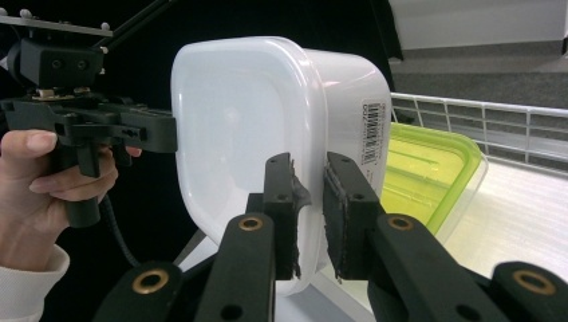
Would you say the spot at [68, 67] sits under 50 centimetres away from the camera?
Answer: yes
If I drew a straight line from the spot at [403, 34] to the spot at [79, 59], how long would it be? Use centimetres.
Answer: 184.8 centimetres
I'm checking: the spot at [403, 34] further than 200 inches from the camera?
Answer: no
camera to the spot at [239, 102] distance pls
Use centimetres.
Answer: 14.3 centimetres
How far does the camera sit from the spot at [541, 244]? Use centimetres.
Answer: 17.5 centimetres
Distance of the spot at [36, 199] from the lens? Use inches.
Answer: 9.6 inches
